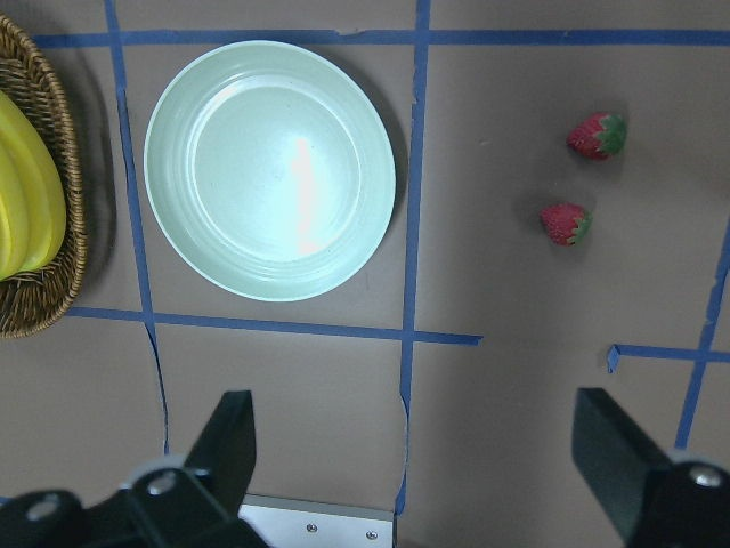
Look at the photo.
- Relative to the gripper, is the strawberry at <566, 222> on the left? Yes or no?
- no
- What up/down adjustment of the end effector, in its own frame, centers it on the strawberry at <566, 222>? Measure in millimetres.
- up by 27 mm
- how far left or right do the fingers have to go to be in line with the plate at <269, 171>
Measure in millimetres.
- left by 100 mm
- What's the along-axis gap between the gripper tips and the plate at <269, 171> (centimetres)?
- 27.7 cm
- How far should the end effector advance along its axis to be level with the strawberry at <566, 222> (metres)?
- 0.237 m
